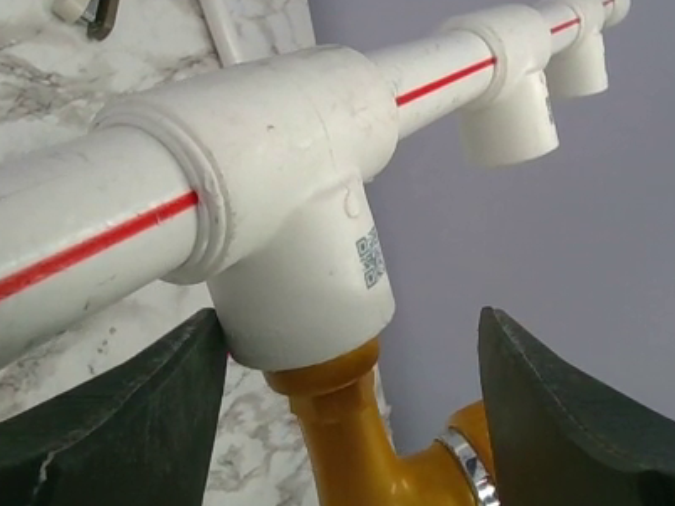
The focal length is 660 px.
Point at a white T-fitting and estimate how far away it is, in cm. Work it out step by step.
Position in the image: (506, 128)
Opposite edges: (492, 8), (518, 162)
Size in pixels = √((518 - 492)² + (162 - 8)²) = 156 px
Physical size ≈ 5.6 cm
Distance from the camera = focal length · physical size / size in pixels = 660 · 5.6 / 156 = 23.7 cm
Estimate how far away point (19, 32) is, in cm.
49.4
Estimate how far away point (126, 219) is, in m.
0.11
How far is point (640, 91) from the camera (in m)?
0.69
